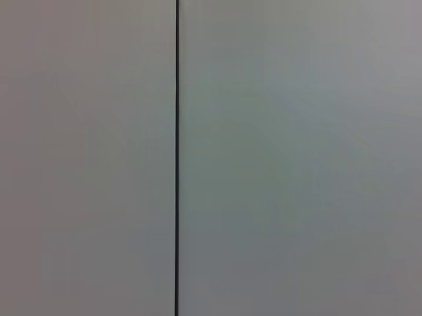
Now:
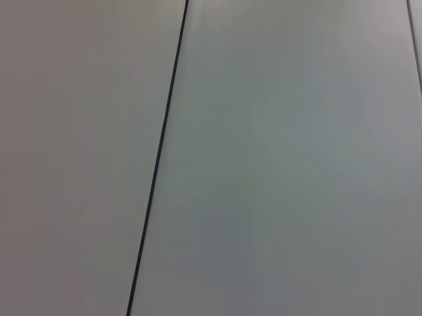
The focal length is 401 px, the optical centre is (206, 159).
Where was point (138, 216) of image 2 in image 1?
[168, 193]
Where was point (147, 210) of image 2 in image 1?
[176, 186]
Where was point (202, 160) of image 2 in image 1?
[222, 126]
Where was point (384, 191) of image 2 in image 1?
[413, 127]
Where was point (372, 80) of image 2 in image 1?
[387, 9]
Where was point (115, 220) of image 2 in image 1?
[147, 201]
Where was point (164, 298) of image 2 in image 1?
[209, 268]
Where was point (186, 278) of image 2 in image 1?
[226, 246]
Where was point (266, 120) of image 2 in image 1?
[281, 72]
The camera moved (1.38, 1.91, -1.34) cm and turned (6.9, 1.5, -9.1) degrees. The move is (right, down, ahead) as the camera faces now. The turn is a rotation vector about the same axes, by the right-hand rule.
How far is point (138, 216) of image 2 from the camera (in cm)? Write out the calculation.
Same point in image 1: (168, 193)
Lens distortion: small
Corrected for the turn = (168, 193) rotated by (-6.9, -1.5, 9.1) degrees = (148, 235)
Parallax in y = 235 - 216 = 19 px
Pixels from centre = 235 - 159 = 76 px
Depth = (focal length * move down - pixels from centre * move ahead) / parallax = (401 * 1.91 - 76 * (-1.34)) / 19 = (765.91 - (-101.84)) / 19 = 867.75 / 19 = 45.7 cm
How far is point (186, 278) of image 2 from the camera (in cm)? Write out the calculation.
Same point in image 1: (226, 246)
Lens distortion: small
Corrected for the turn = (226, 246) rotated by (-6.9, -1.5, 9.1) degrees = (198, 299)
Parallax in y = 299 - 278 = 21 px
Pixels from centre = 299 - 159 = 140 px
Depth = (focal length * move down - pixels from centre * move ahead) / parallax = (401 * 1.91 - 140 * (-1.34)) / 21 = (765.91 - (-187.6)) / 21 = 953.51 / 21 = 45.4 cm
